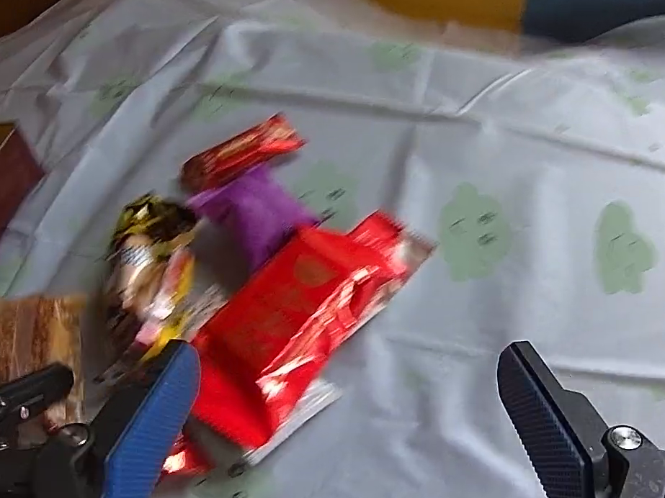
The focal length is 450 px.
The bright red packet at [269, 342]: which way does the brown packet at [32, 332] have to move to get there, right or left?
right

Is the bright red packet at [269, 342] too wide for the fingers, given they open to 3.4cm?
Yes

